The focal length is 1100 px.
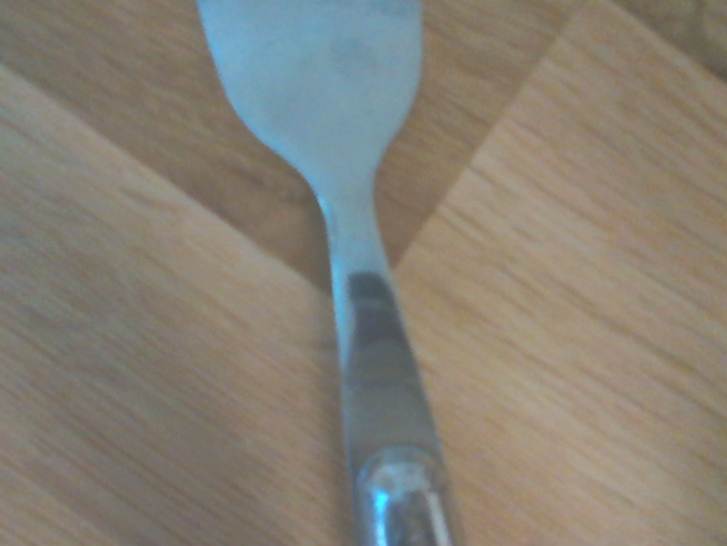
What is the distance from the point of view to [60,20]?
0.135 metres

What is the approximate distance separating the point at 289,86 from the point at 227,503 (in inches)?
2.11

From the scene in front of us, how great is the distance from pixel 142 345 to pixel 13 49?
1.58 inches

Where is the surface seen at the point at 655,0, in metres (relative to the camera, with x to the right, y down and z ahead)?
(0.036, -0.034, 0.138)

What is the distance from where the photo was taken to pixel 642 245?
141 mm

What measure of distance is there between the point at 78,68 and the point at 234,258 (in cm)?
3.1

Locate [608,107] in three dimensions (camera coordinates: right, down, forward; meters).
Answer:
(0.030, -0.021, 0.139)

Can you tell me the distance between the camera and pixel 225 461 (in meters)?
0.141

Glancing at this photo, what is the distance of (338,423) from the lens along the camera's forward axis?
14.1 cm

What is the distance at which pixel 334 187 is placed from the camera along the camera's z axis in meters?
0.136

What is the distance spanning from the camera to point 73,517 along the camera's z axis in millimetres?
140

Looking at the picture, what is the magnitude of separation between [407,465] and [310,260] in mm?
28

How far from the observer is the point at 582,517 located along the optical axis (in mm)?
143

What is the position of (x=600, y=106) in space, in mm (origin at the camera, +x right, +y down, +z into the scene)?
(30, -21, 139)

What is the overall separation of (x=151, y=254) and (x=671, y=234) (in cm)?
6.6

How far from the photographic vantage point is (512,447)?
0.142 m

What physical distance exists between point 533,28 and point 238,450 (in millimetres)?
65

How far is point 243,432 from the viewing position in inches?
5.53
